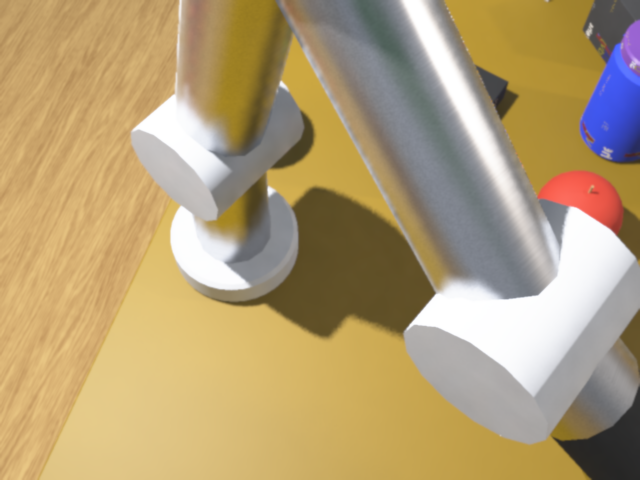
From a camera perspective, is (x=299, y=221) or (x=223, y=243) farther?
(x=299, y=221)

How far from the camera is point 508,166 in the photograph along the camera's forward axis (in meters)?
0.412

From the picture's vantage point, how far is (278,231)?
80.1 cm

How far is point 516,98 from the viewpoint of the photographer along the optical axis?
925mm

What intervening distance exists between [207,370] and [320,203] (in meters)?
0.210

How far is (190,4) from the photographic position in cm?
46.9

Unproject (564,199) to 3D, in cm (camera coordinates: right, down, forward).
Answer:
(23.0, -3.8, 77.8)

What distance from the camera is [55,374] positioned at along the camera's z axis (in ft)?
4.913

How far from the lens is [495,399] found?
444 mm

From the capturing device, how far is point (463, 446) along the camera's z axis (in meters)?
0.739

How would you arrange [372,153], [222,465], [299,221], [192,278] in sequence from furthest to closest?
[299,221] → [192,278] → [222,465] → [372,153]

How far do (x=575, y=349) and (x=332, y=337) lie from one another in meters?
0.382

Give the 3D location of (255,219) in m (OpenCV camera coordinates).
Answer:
(-0.057, -0.018, 0.732)

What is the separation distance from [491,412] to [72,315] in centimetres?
122.7

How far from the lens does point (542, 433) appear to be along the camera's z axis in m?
0.434

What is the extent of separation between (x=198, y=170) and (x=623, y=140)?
0.470 metres

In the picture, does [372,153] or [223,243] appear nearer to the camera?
[372,153]

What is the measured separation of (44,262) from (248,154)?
109.2 cm

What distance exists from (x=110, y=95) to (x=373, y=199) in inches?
43.40

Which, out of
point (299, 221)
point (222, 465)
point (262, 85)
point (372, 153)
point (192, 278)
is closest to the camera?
point (372, 153)

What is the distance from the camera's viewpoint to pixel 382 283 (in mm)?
814

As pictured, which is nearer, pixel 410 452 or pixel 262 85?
pixel 262 85

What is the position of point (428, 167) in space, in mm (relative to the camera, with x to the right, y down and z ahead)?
(52, -35, 399)
